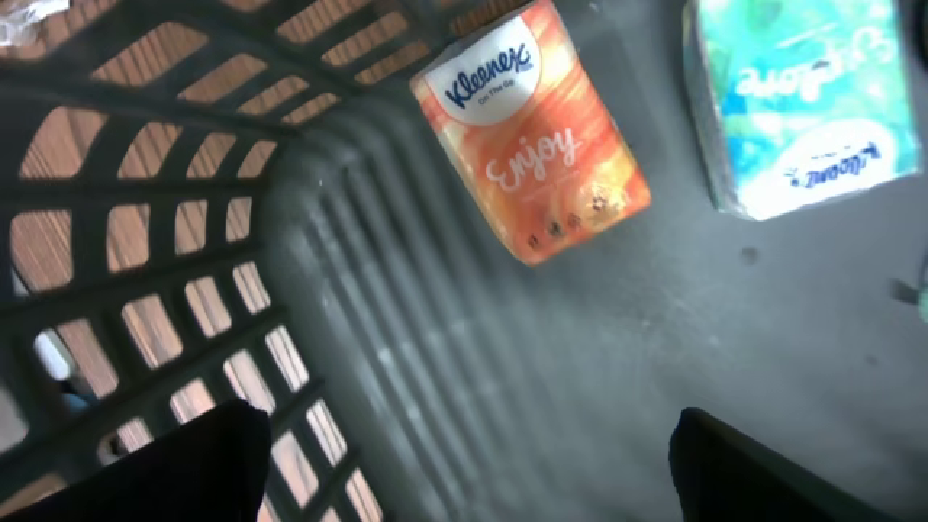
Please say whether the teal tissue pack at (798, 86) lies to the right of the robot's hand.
Yep.
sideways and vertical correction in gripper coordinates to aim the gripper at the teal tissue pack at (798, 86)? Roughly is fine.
It's 0.10 m right and 0.06 m up.
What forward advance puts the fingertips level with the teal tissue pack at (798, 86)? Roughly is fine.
About 0.08 m along the axis.
